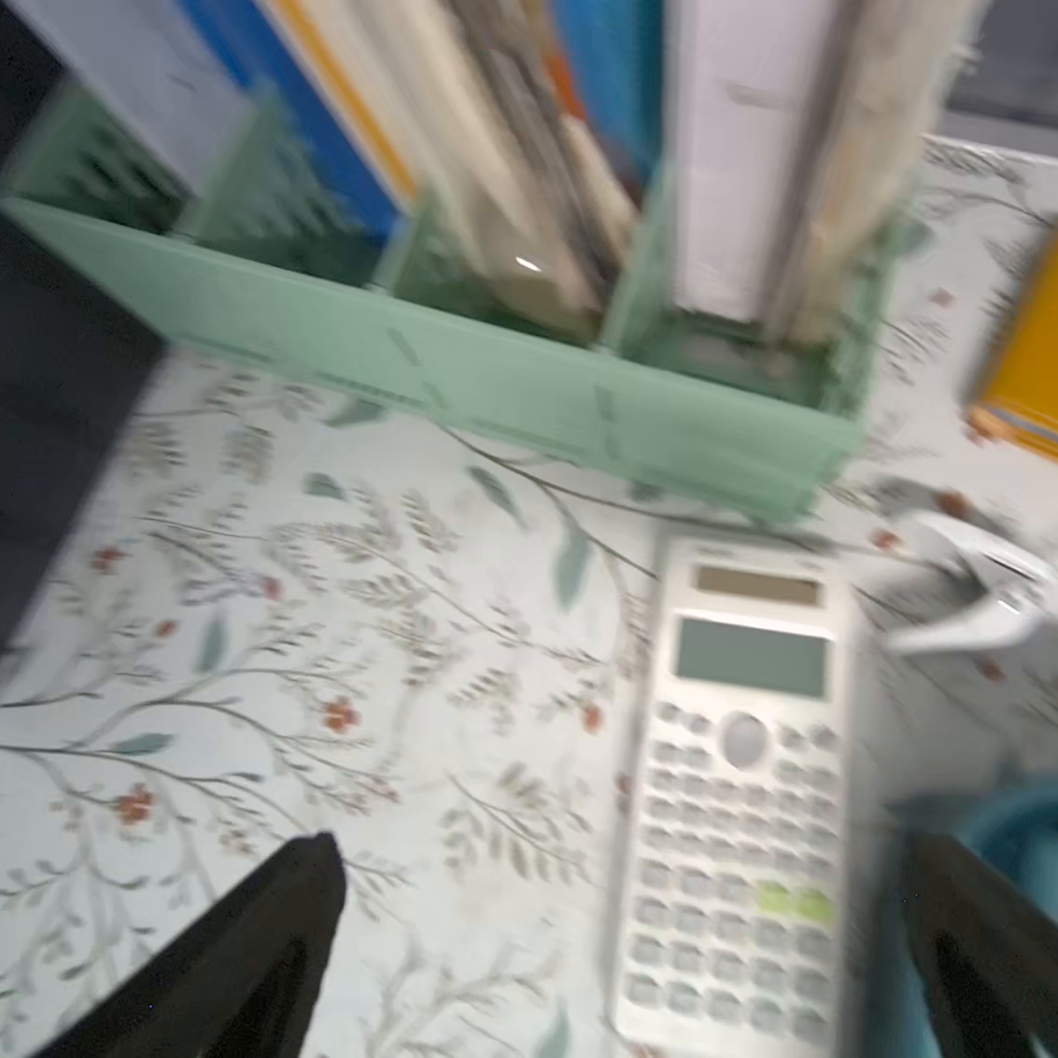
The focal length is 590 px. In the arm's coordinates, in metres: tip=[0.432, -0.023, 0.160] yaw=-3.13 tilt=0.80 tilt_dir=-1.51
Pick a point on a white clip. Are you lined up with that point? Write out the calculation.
White clip: pixel (1016, 609)
Going straight down, the gripper lands at: (630, 792)
Error right in the image ≈ 0.144 m
Error up in the image ≈ 0.060 m
Image right, in the arm's axes = (cos(yaw), sin(yaw)) = (cos(-3.13), sin(-3.13)) = (-1.000, -0.012)
Image up, in the arm's axes = (-sin(yaw), cos(yaw)) = (0.012, -1.000)
Move = error right × image right + error up × image up = 0.144 × (-1.000, -0.012) + 0.060 × (0.012, -1.000) = (-0.143, -0.062) m
Goal = tip + move = (0.432, -0.023) + (-0.143, -0.062) = (0.289, -0.085) m
Distance to move = √((-0.143)² + (-0.062)²) = 0.156 m
Lined up (within 0.02 m)? 0.156 ≥ 0.02, so no
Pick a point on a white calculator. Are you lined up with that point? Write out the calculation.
White calculator: pixel (741, 805)
Going straight down, the gripper lands at: (630, 792)
Error right in the image ≈ 0.041 m
Error up in the image ≈ -0.003 m
Image right, in the arm's axes = (cos(yaw), sin(yaw)) = (cos(-3.13), sin(-3.13)) = (-1.000, -0.012)
Image up, in the arm's axes = (-sin(yaw), cos(yaw)) = (0.012, -1.000)
Move = error right × image right + error up × image up = 0.041 × (-1.000, -0.012) + (-0.003) × (0.012, -1.000) = (-0.041, 0.003) m
Goal = tip + move = (0.432, -0.023) + (-0.041, 0.003) = (0.391, -0.020) m
Distance to move = √((-0.041)² + 0.003²) = 0.041 m
Lined up (within 0.02 m)? 0.041 ≥ 0.02, so no
